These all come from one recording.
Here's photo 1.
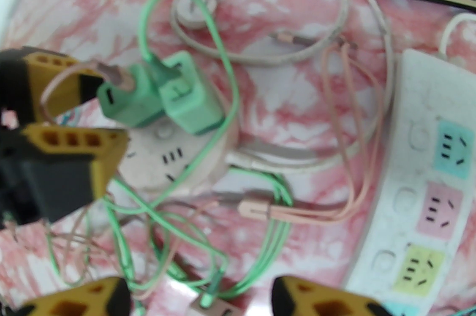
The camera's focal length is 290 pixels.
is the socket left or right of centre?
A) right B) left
A)
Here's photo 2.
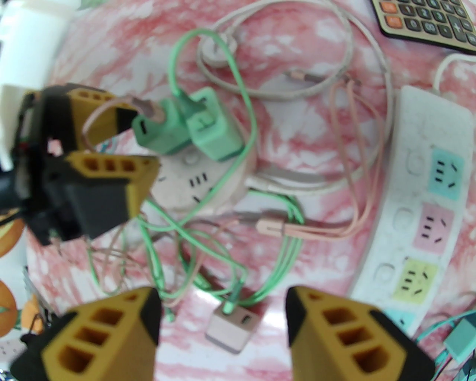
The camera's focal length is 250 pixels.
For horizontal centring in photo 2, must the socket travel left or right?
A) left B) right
A)
